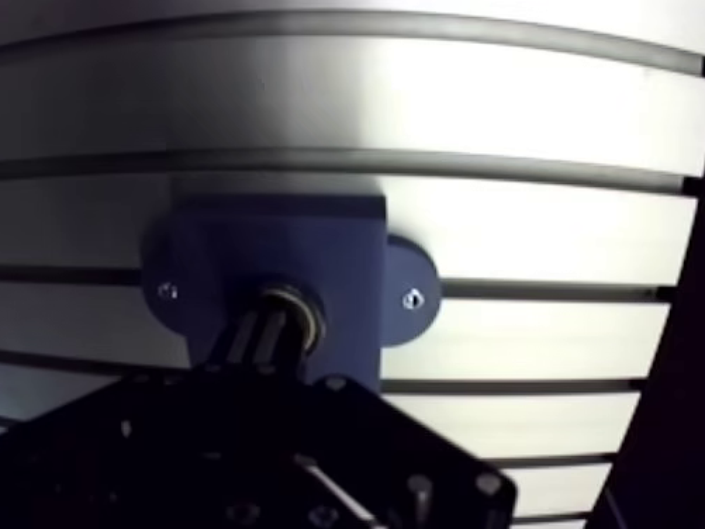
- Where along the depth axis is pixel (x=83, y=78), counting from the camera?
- 0.180 metres.
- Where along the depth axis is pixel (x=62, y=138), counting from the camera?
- 0.190 metres.
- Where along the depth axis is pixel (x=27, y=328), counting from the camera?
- 0.230 metres.
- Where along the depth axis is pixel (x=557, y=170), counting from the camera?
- 0.194 metres.
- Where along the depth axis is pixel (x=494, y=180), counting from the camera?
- 0.193 metres.
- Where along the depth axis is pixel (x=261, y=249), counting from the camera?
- 0.182 metres.
